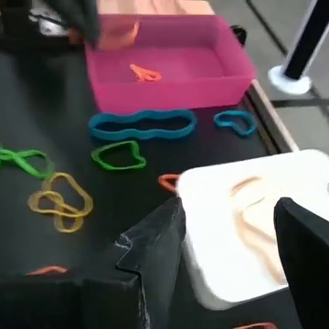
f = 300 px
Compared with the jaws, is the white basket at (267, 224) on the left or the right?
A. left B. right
B

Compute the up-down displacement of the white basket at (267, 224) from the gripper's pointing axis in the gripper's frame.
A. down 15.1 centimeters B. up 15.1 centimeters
A

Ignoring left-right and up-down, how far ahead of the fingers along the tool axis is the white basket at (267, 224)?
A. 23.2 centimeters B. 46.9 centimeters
A

